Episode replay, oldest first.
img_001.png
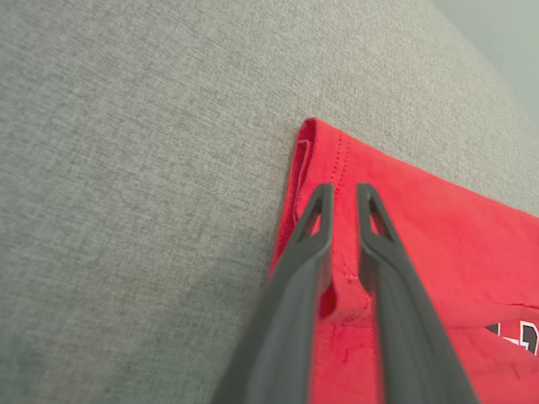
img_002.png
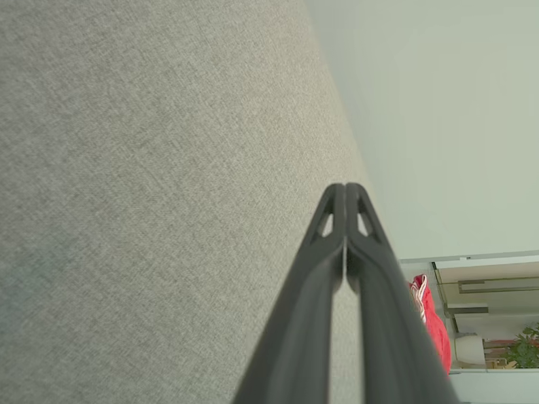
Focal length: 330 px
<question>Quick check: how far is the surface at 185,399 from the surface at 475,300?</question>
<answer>About 4.150 meters.</answer>
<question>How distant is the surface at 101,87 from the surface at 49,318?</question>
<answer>Close to 0.093 meters.</answer>
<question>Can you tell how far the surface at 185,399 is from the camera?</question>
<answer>The surface at 185,399 sits about 0.184 meters away.</answer>
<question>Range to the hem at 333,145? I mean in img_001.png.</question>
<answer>I'd say 0.143 meters.</answer>
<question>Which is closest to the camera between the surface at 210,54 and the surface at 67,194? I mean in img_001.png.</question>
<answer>Looks like the surface at 67,194.</answer>
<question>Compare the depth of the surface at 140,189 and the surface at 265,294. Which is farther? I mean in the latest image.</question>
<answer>The surface at 265,294.</answer>
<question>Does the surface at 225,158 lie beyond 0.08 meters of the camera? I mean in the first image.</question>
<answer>yes</answer>
